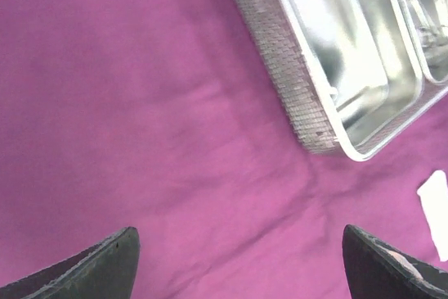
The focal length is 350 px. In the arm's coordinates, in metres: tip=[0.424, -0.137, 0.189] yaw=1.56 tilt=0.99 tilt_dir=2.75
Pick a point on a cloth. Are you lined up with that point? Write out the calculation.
Cloth: pixel (91, 122)
Spot straight below the gripper: (140, 212)
Gap right in the picture ≈ -0.039 m
Gap up in the picture ≈ 0.072 m
Picture right, in the arm's axes = (cos(yaw), sin(yaw)) = (cos(1.56), sin(1.56)) = (0.011, 1.000)
Picture up, in the arm's axes = (-sin(yaw), cos(yaw)) = (-1.000, 0.011)
Move = gap right * picture right + gap up * picture up = -0.039 * (0.011, 1.000) + 0.072 * (-1.000, 0.011) = (-0.072, -0.038) m
Goal = tip + move = (0.424, -0.137) + (-0.072, -0.038) = (0.352, -0.175) m
Length of the move = sqrt((-0.072)^2 + (-0.038)^2) = 0.081 m
Lined up (within 0.02 m)? 0.081 >= 0.02, so no
